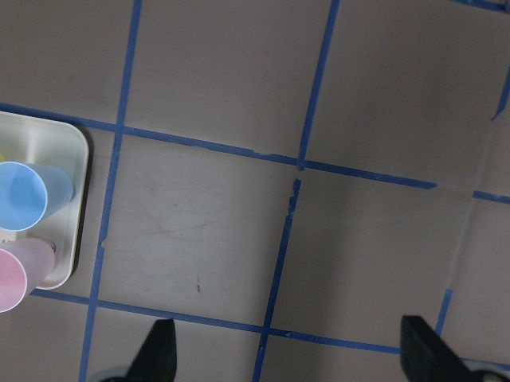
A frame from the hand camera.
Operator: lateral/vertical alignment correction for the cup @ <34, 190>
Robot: 30.0 cm to the left, 2.4 cm up
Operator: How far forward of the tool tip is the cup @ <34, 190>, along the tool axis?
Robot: 31.4 cm
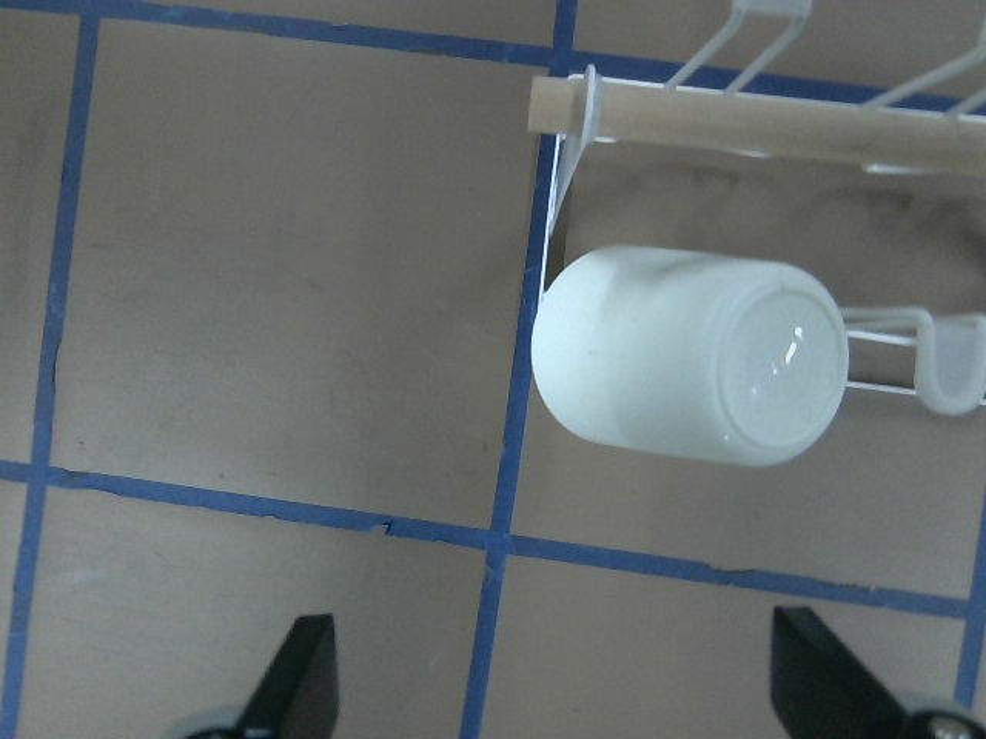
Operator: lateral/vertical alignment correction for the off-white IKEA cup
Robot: 3.7 cm to the right, 5.7 cm up
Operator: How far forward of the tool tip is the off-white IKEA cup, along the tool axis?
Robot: 4.6 cm
